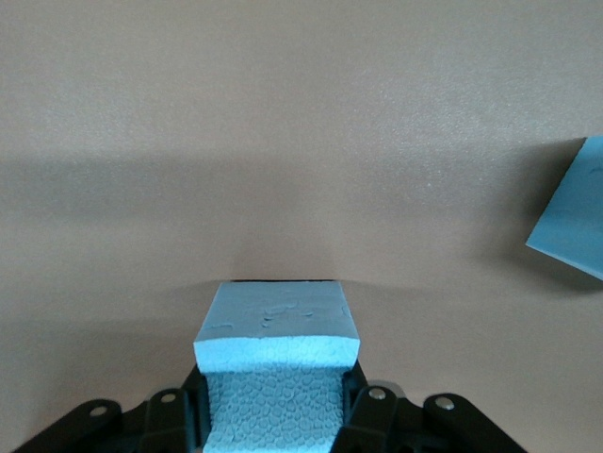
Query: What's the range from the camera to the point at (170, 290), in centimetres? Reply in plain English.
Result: The depth of the point at (170, 290) is 19.0 centimetres.
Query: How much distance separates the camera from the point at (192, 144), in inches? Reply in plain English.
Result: The point at (192, 144) sits 6.9 inches from the camera.
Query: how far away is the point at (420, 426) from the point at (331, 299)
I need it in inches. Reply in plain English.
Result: The segment joining the point at (331, 299) and the point at (420, 426) has a length of 2.6 inches.
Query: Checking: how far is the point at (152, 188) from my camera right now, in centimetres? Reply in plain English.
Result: The point at (152, 188) sits 17.9 centimetres from the camera.
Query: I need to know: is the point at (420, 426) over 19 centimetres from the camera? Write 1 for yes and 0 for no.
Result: 0
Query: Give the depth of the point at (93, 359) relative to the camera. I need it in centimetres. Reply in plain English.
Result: The distance from the camera to the point at (93, 359) is 19.7 centimetres.
